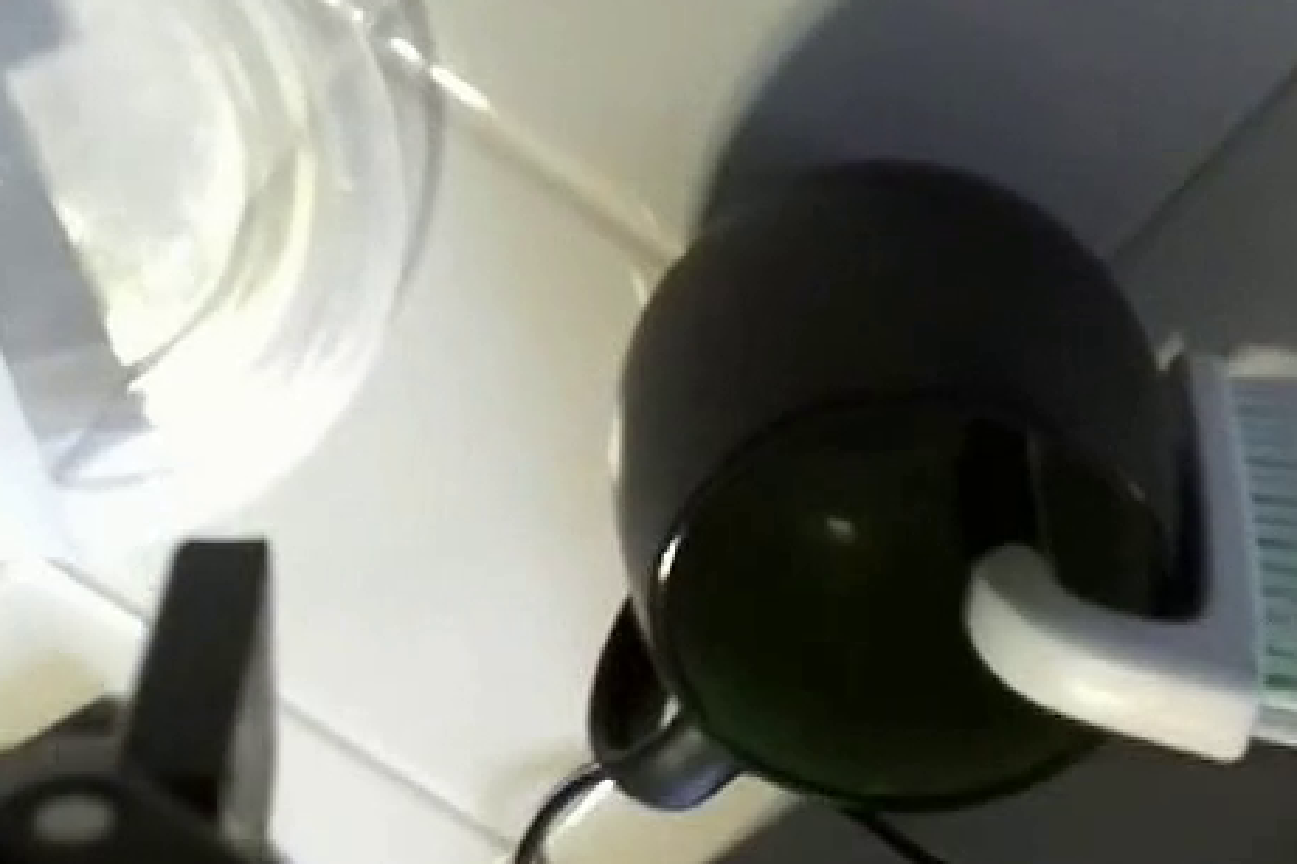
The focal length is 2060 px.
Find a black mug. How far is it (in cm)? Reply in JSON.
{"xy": [901, 406], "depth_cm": 33.9}
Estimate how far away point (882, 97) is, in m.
0.42
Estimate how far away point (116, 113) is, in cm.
43.9
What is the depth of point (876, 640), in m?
0.38
